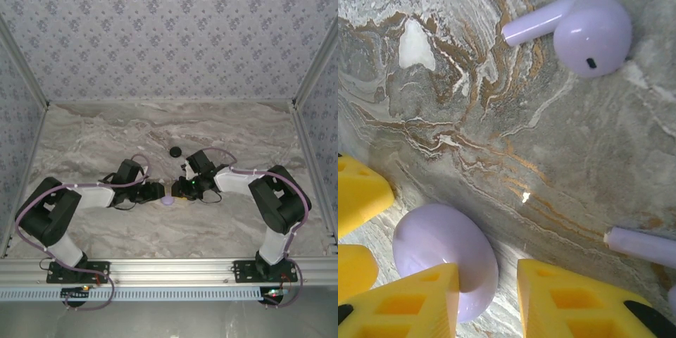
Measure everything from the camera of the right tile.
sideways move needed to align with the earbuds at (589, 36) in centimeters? Right: 2.0 centimeters
